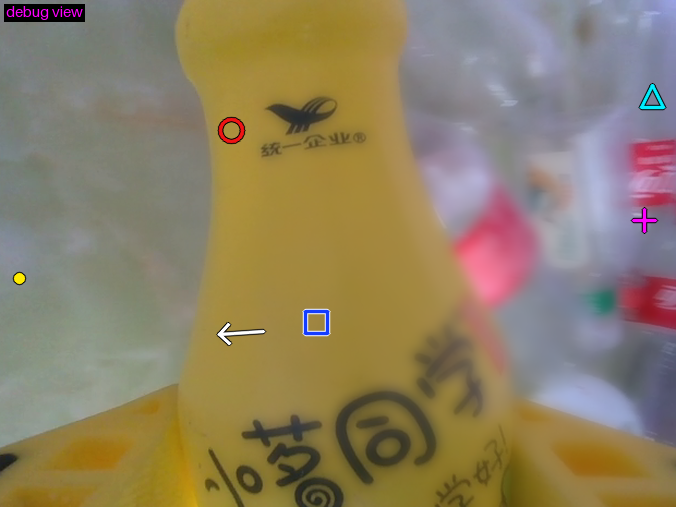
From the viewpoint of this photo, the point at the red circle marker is 70 mm away.
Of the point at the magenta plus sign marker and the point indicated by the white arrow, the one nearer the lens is the point indicated by the white arrow.
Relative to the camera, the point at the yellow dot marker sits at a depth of 127 mm.
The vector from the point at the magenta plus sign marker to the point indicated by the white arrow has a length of 350 mm.
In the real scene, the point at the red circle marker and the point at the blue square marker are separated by 35 mm, point to point.
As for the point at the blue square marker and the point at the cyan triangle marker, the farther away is the point at the cyan triangle marker.
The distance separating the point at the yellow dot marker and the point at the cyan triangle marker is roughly 539 mm.
